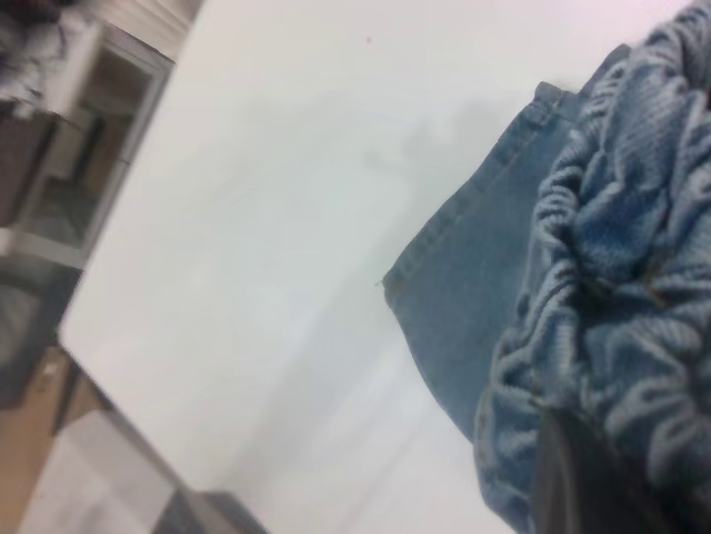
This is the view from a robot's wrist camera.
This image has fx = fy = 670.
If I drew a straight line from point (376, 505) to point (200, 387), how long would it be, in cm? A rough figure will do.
25

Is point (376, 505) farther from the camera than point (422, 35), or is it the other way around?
point (422, 35)

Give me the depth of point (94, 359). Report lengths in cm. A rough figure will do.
81

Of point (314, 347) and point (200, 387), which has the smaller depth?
point (314, 347)

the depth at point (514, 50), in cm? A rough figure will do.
48

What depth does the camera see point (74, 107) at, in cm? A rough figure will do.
173

